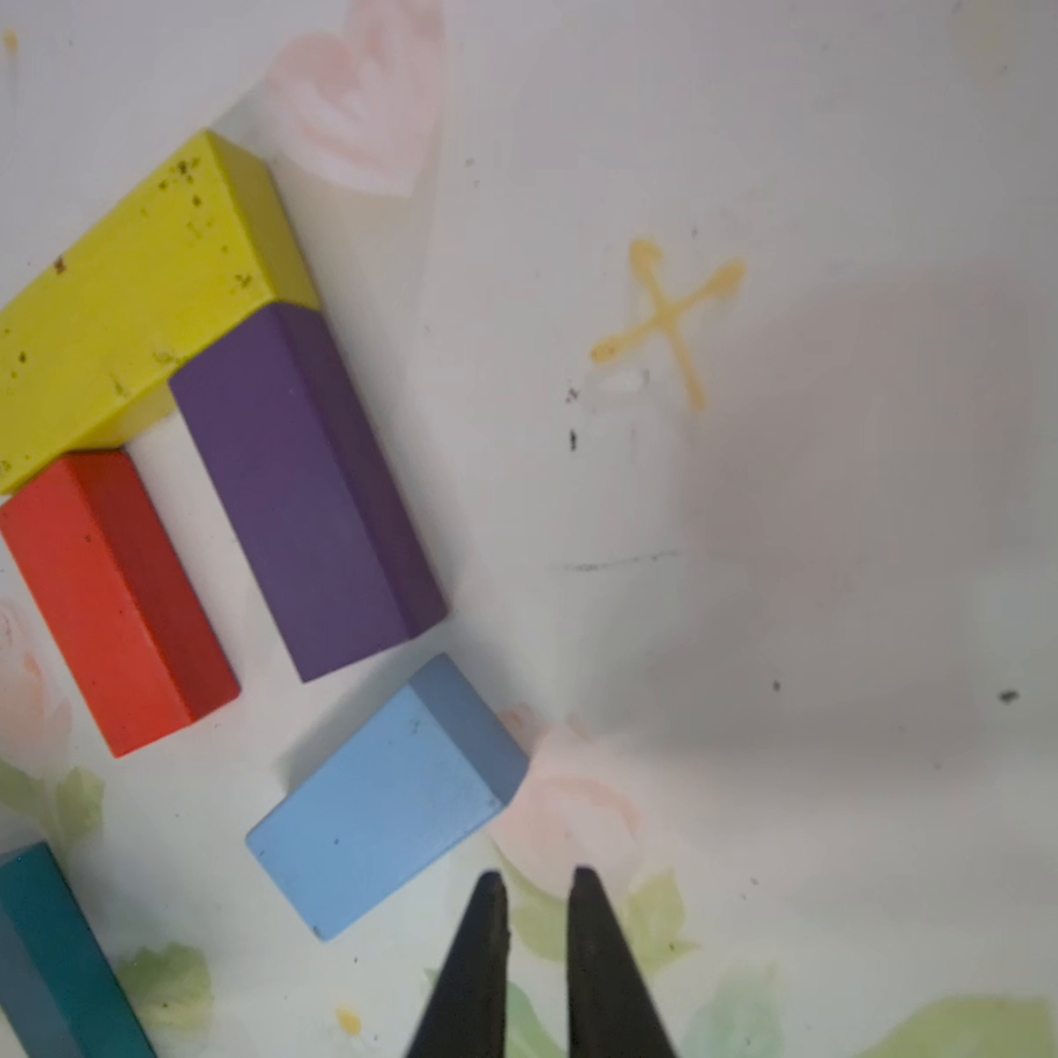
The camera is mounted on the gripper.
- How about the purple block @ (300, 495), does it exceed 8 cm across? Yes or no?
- no
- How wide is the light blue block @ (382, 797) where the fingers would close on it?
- 2.7 cm
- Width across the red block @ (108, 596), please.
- 3.3 cm
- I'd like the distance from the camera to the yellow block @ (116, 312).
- 11.2 cm
